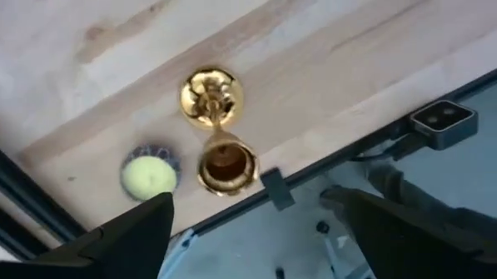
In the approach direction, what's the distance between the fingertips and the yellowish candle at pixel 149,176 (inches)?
6.0 in or so.
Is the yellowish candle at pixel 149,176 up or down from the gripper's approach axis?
You'd move down.
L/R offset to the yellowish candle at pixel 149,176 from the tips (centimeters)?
From here, 9.6 cm left.
